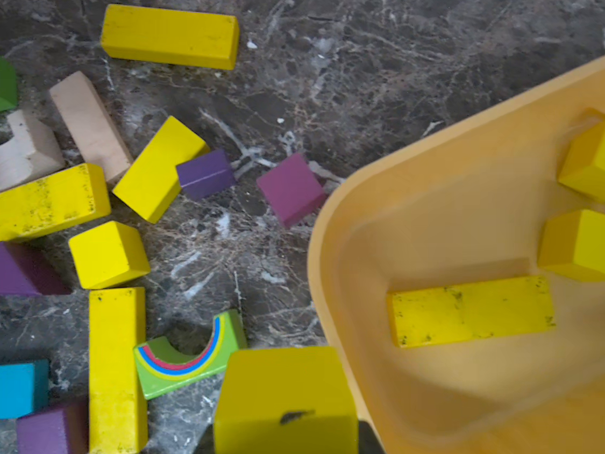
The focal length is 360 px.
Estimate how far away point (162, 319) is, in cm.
23.5
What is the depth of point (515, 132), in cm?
22.1
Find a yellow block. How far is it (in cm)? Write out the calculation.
Position in the image: (469, 310)
Opposite edges: (390, 321), (551, 302)
Size in the image = √((551 - 390)² + (321 - 302)²) = 162 px
True size ≈ 9.2 cm
Distance from the camera = focal length × true size / size in the image = 360 × 9.2 / 162 = 20.4 cm
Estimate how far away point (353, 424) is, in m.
0.074
